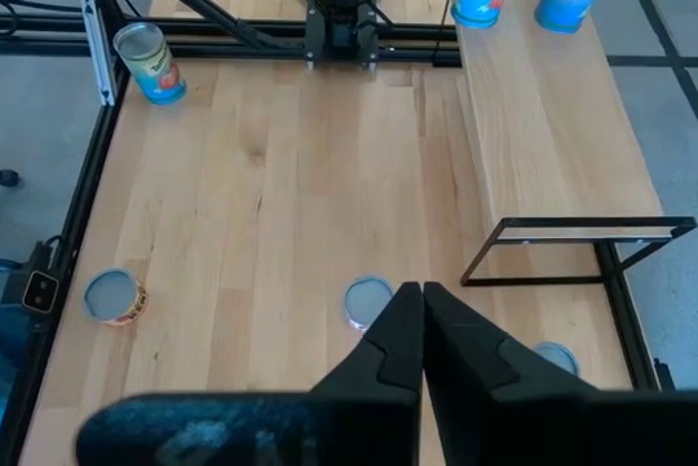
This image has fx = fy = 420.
Question: distance camera the blue-and-green can at (138, 40)
(in cm)
Answer: approx. 59.8 cm

Question: How far should the jaws open to grab the blue-and-green can at (138, 40), in cm?
Answer: approx. 6.6 cm

